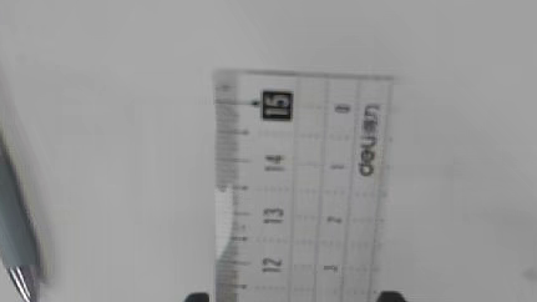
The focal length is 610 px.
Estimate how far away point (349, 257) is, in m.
0.111
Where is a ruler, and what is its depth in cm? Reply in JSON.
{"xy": [300, 136], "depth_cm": 9.9}
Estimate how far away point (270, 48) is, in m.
0.208
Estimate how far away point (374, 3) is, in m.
0.201
